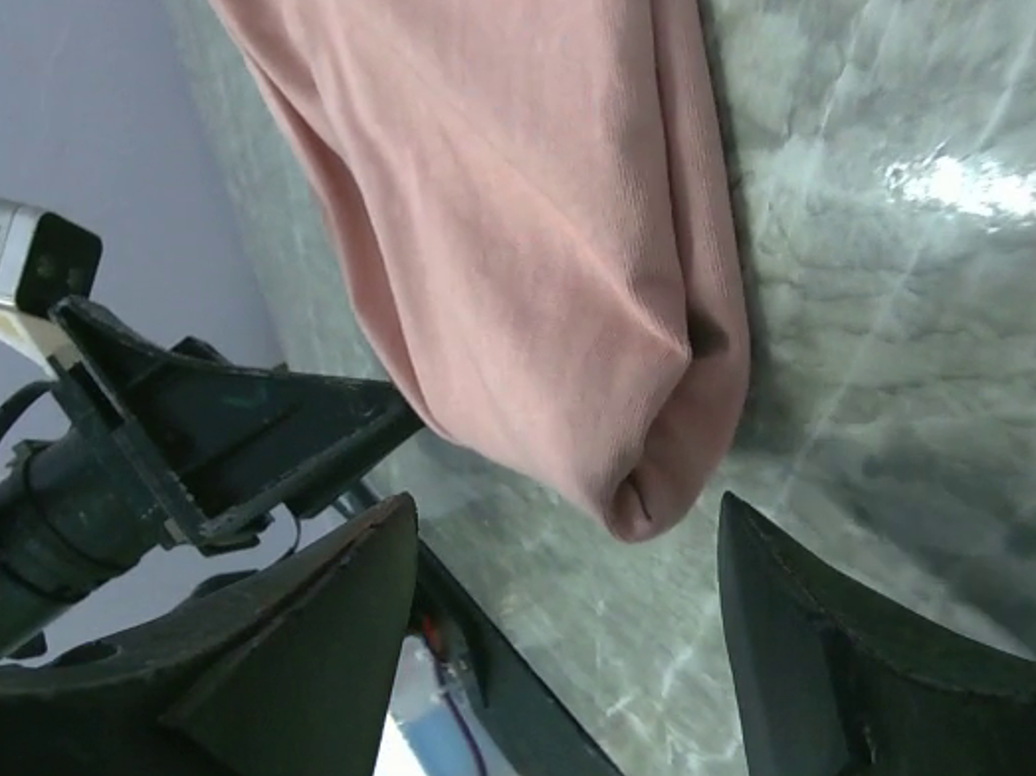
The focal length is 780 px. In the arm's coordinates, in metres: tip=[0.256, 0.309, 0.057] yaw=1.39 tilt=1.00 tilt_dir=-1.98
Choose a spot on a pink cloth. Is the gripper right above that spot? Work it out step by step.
Pink cloth: at (494, 111)
Where the gripper would land: (617, 491)
Gap right in the picture ≈ -0.057 m
Gap up in the picture ≈ 0.057 m
Picture right, in the arm's axes = (cos(yaw), sin(yaw)) = (cos(1.39), sin(1.39)) = (0.180, 0.984)
Picture up, in the arm's axes = (-sin(yaw), cos(yaw)) = (-0.984, 0.180)
Move = gap right × picture right + gap up × picture up = -0.057 × (0.180, 0.984) + 0.057 × (-0.984, 0.180) = (-0.066, -0.046) m
Target = tip + move = (0.256, 0.309) + (-0.066, -0.046) = (0.190, 0.263) m
Length of the move = √((-0.066)² + (-0.046)²) = 0.080 m
Lined up (within 0.02 m)? 0.080 ≥ 0.02, so no
